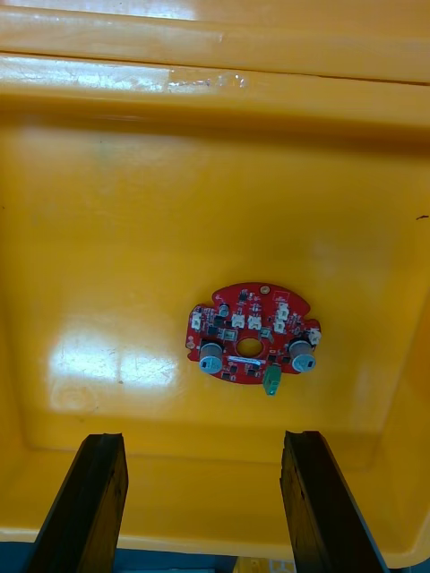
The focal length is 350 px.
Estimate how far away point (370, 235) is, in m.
0.23
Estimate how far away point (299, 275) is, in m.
0.24
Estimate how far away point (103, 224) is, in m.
0.23
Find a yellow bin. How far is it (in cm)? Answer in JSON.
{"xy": [127, 170], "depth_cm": 21.4}
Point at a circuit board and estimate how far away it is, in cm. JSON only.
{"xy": [273, 317], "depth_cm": 23.5}
